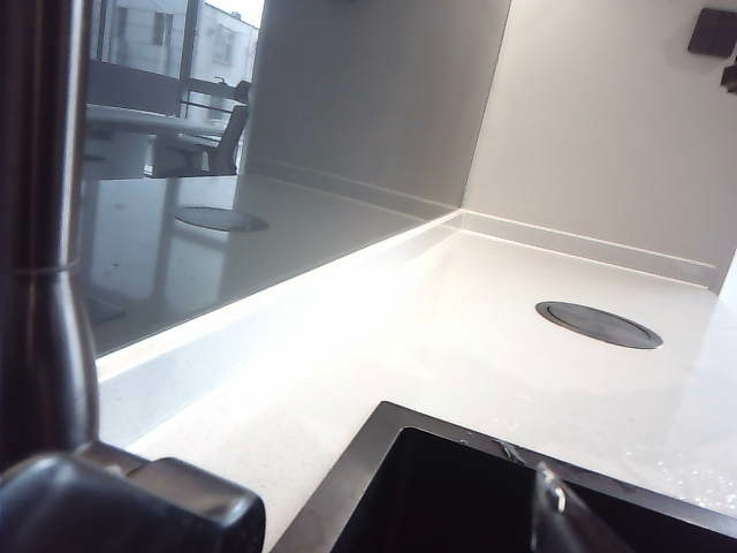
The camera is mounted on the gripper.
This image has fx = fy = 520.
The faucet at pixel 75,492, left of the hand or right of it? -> left
